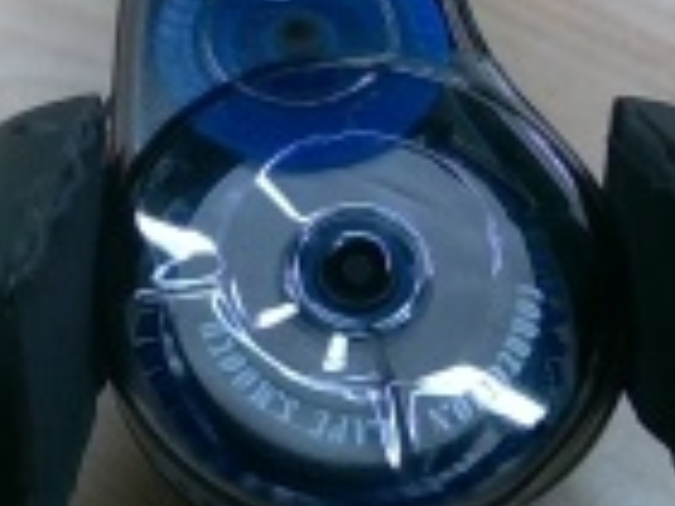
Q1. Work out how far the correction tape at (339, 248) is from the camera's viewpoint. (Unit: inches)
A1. around 3.3in

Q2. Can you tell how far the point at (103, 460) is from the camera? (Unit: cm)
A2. around 11.7cm

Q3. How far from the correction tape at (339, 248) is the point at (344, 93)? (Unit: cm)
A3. around 1.3cm

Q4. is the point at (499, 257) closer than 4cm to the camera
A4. no

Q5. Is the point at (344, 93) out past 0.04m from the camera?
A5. yes

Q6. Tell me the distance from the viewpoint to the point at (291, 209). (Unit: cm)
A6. around 8.5cm

